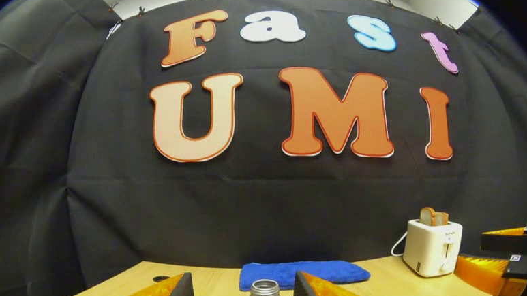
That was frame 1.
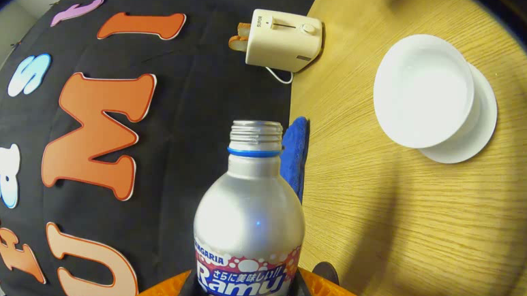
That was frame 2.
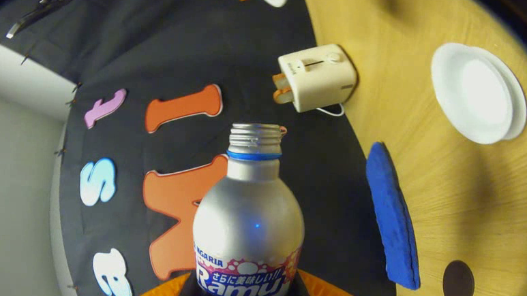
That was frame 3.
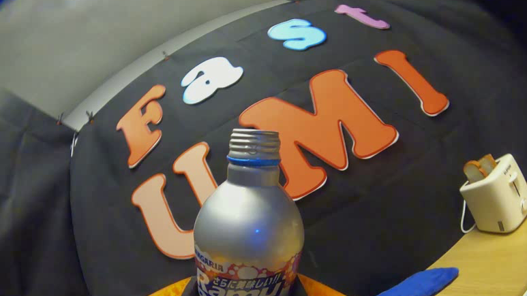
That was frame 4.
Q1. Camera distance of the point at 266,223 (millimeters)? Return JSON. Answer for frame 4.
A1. {"result_mm": 87}

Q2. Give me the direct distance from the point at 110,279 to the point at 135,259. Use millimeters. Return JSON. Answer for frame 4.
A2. {"result_mm": 136}

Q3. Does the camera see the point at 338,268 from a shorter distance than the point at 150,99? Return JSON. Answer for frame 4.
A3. {"result": true}

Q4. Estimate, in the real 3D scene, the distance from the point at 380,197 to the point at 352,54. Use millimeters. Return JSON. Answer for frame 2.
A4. {"result_mm": 244}

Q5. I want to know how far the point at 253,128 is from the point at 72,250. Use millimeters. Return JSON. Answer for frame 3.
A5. {"result_mm": 969}

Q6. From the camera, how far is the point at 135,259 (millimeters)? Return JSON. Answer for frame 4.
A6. {"result_mm": 440}

